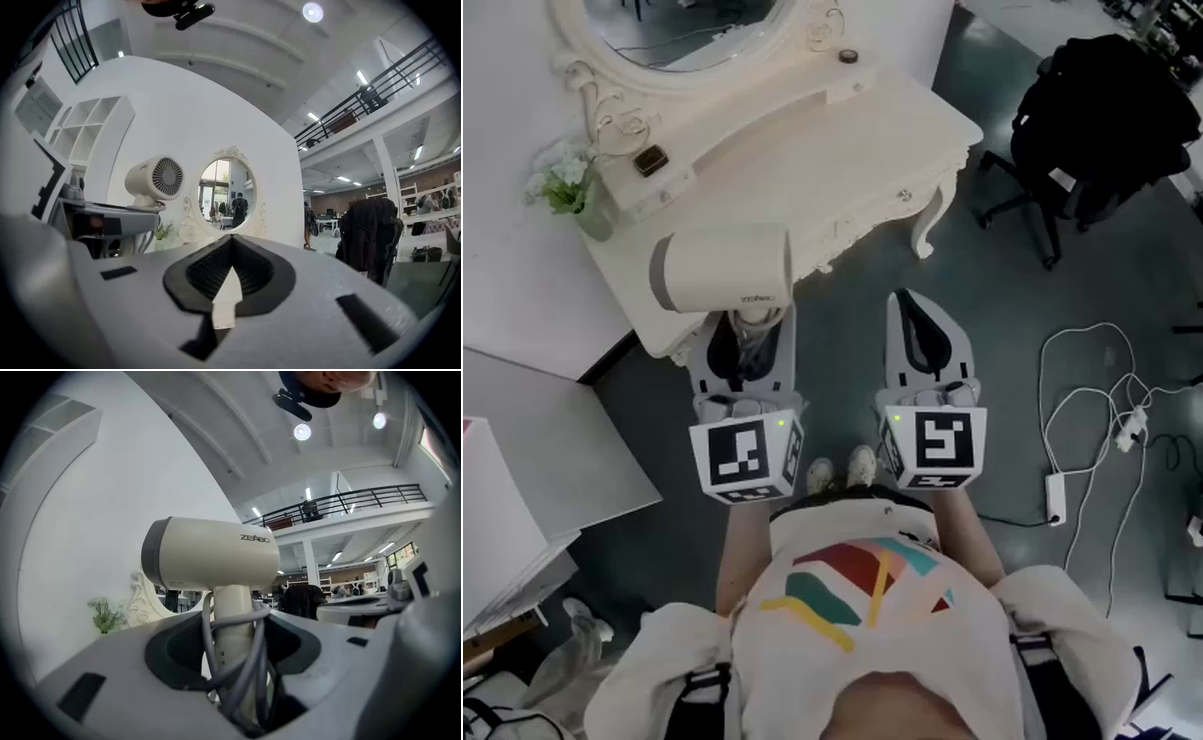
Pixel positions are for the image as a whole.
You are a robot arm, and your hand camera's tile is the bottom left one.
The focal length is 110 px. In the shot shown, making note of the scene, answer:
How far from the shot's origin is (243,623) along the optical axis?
0.084m

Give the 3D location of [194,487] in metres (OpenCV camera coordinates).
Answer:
(-0.332, -0.622, 0.857)

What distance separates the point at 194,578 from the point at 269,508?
629.6cm

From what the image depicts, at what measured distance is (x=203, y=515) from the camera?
2.944ft

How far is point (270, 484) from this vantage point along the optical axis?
4209mm

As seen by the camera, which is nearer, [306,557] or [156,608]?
[156,608]

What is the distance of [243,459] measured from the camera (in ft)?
11.209

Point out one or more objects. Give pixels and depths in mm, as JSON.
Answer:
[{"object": "dryer", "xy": [210, 554], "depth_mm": 90}]

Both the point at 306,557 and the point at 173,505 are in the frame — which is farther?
the point at 306,557

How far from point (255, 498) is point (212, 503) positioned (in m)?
4.770

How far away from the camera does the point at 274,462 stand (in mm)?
3356

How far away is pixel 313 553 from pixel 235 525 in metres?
3.274

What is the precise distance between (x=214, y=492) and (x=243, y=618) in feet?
4.312

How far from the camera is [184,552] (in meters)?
0.085

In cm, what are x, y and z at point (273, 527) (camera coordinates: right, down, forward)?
(144.3, -101.1, 356.1)

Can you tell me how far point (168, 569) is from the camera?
3.27 inches

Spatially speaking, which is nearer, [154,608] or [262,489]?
[154,608]

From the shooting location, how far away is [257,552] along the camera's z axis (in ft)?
0.326
